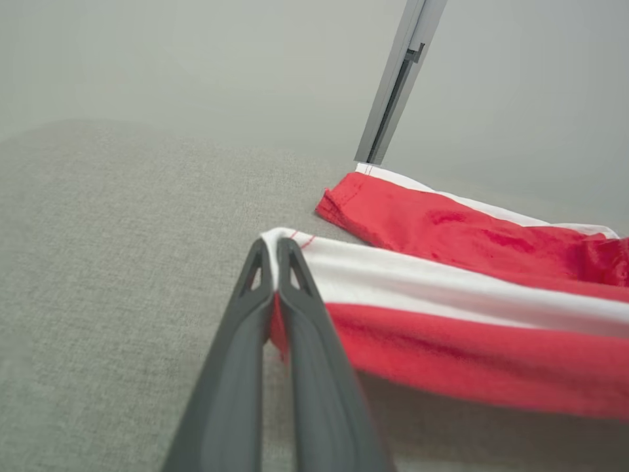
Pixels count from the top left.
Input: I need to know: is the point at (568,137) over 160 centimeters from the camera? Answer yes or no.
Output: no
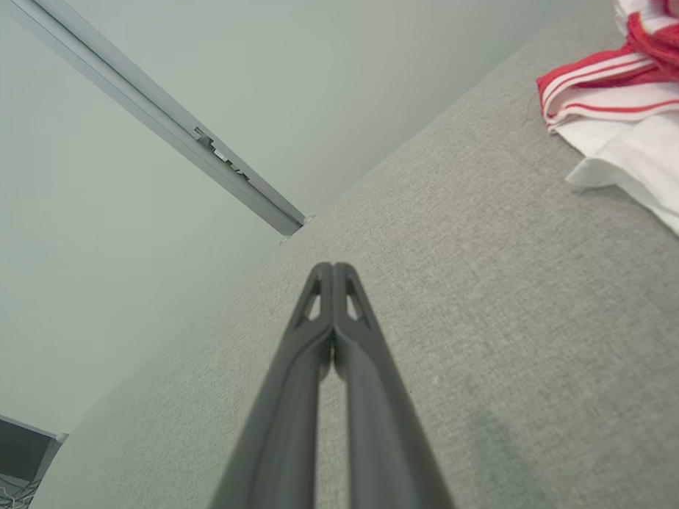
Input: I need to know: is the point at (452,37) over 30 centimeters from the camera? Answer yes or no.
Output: yes
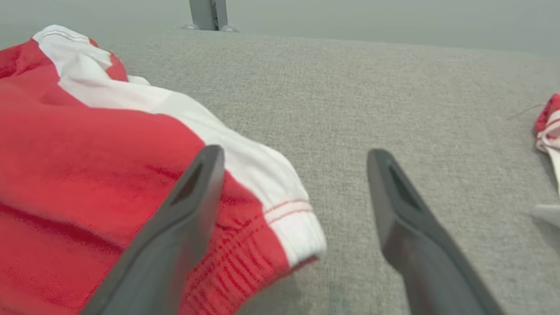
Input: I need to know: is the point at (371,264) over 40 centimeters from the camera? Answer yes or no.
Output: no
